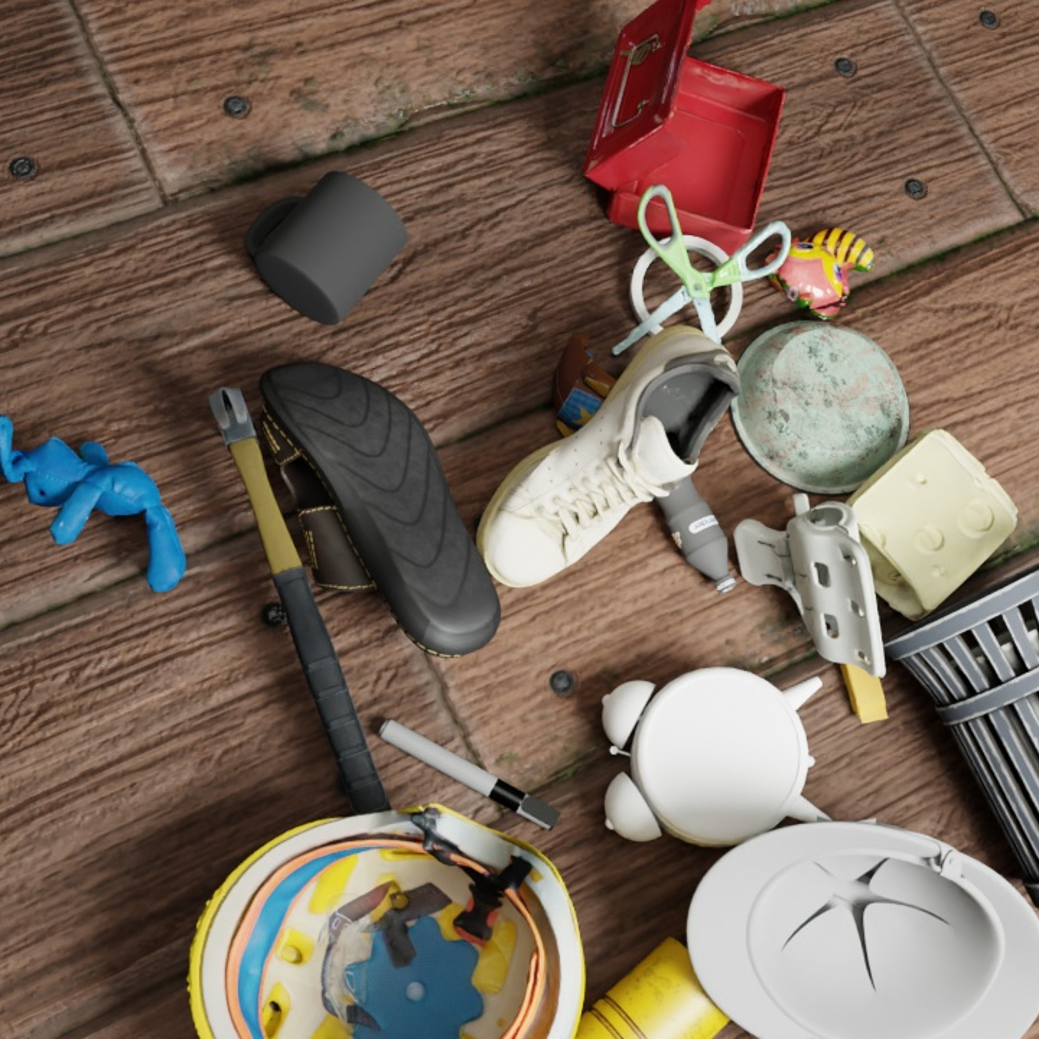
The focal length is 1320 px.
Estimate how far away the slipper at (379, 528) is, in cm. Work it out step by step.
Edge pixels: (308, 362), (437, 655)
True size across the line of sight ≈ 23.2 cm
Size in the image = sqrt((437 - 308)^2 + (655 - 362)^2) = 320 px
Distance = focal length * true size / size in the image = 1320 * 23.2 / 320 = 95.7 cm
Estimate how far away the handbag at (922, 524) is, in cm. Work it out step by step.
Edge pixels: (993, 477), (876, 594)
True size across the line of sight ≈ 13.0 cm
Size in the image = sqrt((993 - 876)^2 + (594 - 477)^2) = 165 px
Distance = focal length * true size / size in the image = 1320 * 13.0 / 165 = 104.0 cm
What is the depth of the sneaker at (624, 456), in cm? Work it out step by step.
Edge pixels: (494, 579), (728, 352)
True size across the line of sight ≈ 23.7 cm
Size in the image = sqrt((728 - 494)^2 + (579 - 352)^2) = 326 px
Distance = focal length * true size / size in the image = 1320 * 23.7 / 326 = 96.0 cm
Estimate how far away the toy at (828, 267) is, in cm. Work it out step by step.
Edge pixels: (849, 230), (794, 303)
True size across the line of sight ≈ 7.7 cm
Size in the image = sqrt((849 - 794)^2 + (303 - 230)^2) = 91 px
Distance = focal length * true size / size in the image = 1320 * 7.7 / 91 = 111.7 cm
